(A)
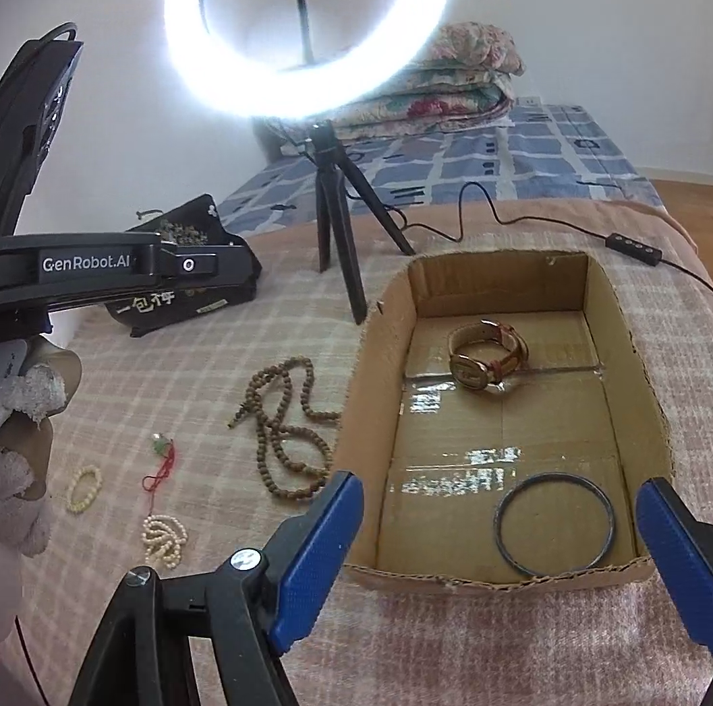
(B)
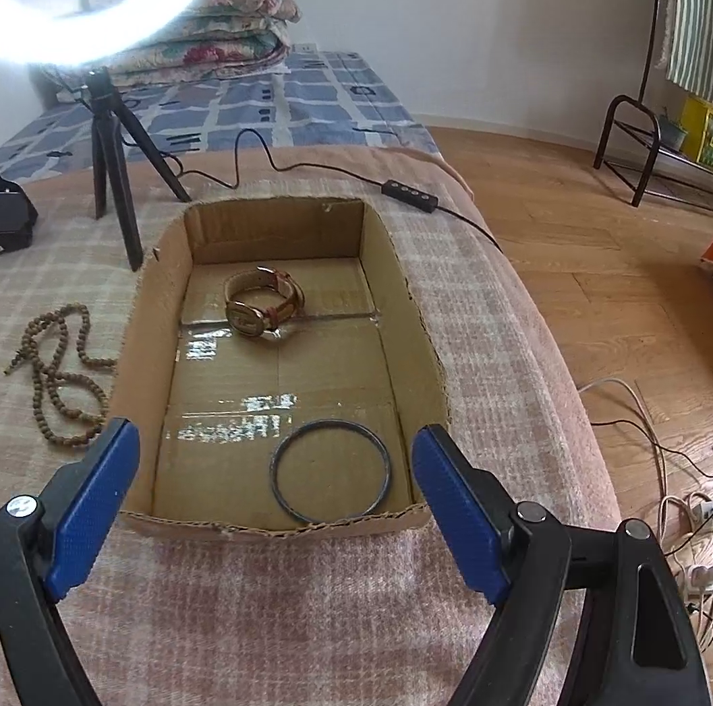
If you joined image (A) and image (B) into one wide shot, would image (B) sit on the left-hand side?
no
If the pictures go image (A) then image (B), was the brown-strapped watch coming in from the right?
yes
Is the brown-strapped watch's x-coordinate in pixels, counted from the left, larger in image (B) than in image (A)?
no
